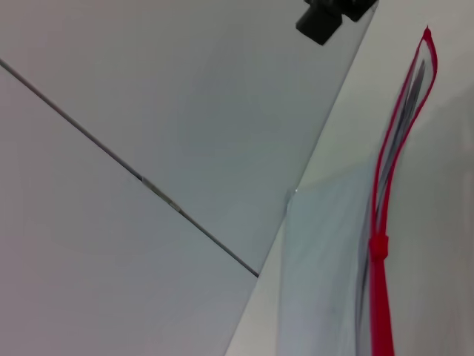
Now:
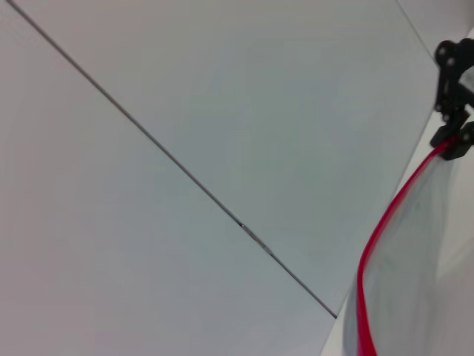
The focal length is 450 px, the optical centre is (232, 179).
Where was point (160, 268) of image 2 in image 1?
[31, 236]
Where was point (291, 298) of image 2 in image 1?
[205, 259]
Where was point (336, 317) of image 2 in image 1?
[258, 275]
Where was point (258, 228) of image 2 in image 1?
[163, 182]
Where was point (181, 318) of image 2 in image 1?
[65, 295]
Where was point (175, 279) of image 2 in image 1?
[53, 249]
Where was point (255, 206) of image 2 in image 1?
[157, 155]
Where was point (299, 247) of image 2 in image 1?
[214, 201]
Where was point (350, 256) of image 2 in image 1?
[272, 208]
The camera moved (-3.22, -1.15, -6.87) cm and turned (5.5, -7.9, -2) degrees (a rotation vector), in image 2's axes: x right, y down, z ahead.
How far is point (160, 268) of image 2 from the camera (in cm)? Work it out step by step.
Match in image 1: (31, 236)
Lens distortion: small
Without the rotation = (31, 236) rotated by (-5.5, 7.9, 2) degrees = (97, 271)
Parallax in x = 97 - 160 = -63 px
Pixels from centre = 97 - 232 = -135 px
Depth = (focal length * move right - pixels from centre * move ahead) / parallax = (450 * (-3.22) - (-135) * (-6.87)) / (-63) = (-1449 - 927.45) / (-63) = -2376.45 / (-63) = 37.7 cm
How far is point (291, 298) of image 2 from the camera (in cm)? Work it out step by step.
Match in image 1: (205, 259)
Lens distortion: small
Without the rotation = (205, 259) rotated by (-5.5, 7.9, 2) degrees = (264, 305)
Parallax in x = 264 - 291 = -27 px
Pixels from centre = 264 - 232 = 32 px
Depth = (focal length * move right - pixels from centre * move ahead) / parallax = (450 * (-3.22) - 32 * (-6.87)) / (-27) = (-1449 - (-219.84)) / (-27) = -1229.16 / (-27) = 45.5 cm
